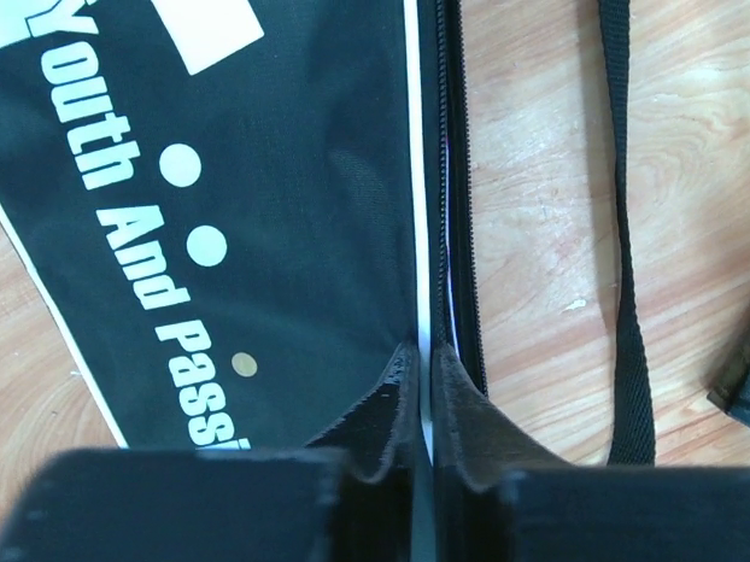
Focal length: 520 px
To shrink the gap between the zipper located at column 455, row 286 and the strap located at column 633, row 446, which way in the picture should the zipper located at column 455, row 286 be slid, right or left? -> Right.
Would it be wrong to say the strap located at column 633, row 446 is in the left half of the picture? -> Yes.
